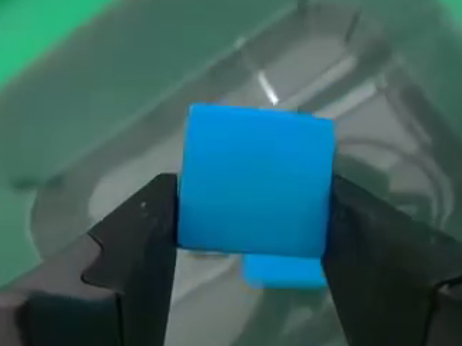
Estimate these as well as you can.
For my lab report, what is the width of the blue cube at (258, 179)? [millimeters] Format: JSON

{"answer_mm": 30}

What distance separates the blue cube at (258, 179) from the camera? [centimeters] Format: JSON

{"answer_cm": 9.3}

